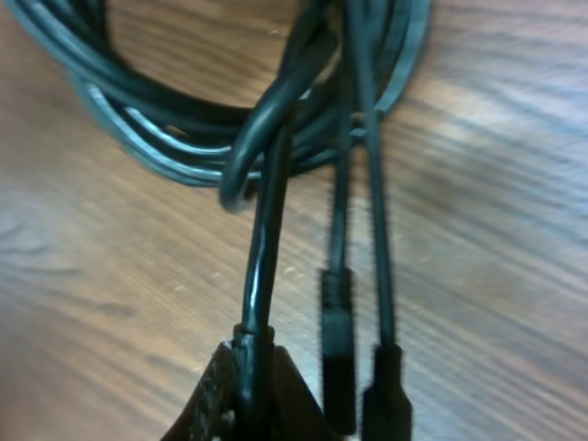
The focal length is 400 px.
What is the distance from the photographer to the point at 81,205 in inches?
9.01

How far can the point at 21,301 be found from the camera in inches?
10.04

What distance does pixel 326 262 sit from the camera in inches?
6.71

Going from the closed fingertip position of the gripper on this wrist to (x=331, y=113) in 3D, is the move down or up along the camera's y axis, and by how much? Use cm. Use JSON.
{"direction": "up", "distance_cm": 7.2}

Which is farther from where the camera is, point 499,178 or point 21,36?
point 21,36

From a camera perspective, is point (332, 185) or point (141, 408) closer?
point (332, 185)

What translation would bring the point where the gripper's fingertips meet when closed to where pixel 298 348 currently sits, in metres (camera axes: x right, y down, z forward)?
(0.009, 0.022, 0.082)

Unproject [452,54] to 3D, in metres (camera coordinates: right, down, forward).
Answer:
(0.058, -0.061, 0.149)

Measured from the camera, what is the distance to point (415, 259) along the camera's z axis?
0.156m

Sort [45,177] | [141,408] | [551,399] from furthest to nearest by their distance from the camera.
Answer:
[45,177] → [141,408] → [551,399]

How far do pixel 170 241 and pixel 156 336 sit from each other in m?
0.052

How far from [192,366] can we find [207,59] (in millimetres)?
154

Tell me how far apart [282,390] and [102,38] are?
0.088 metres

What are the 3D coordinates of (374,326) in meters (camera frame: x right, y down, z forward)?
(0.032, 0.043, 0.163)

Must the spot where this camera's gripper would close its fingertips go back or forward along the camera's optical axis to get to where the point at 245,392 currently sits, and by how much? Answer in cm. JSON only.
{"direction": "back", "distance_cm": 2.6}

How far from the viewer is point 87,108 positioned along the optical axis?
225 millimetres

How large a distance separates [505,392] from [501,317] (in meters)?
0.027

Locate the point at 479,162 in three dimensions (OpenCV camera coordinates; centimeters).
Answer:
(6.6, -2.1, 14.7)

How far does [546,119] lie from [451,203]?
0.133 feet

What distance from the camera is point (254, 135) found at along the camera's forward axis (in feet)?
0.296

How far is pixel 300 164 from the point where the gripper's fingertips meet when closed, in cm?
9.1

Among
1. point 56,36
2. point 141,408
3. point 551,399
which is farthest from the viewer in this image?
point 141,408

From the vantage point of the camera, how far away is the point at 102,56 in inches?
3.52

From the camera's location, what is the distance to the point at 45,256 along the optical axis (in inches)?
9.59

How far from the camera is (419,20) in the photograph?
0.493 feet
